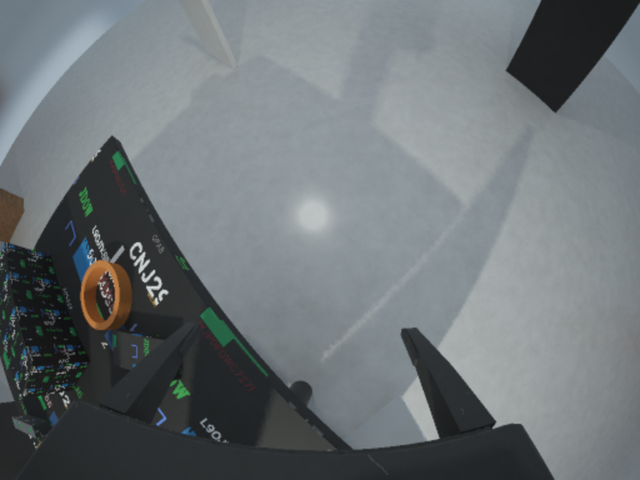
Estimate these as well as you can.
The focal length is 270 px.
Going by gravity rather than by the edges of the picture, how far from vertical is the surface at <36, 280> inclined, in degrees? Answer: ~0 degrees
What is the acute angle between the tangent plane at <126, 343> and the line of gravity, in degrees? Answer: ~90 degrees
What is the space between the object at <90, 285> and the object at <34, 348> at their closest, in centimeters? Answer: ~6 centimeters
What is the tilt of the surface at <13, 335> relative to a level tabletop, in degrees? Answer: ~0 degrees
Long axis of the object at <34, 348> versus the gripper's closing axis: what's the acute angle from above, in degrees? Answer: ~44 degrees
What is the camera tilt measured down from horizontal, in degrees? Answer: ~75 degrees
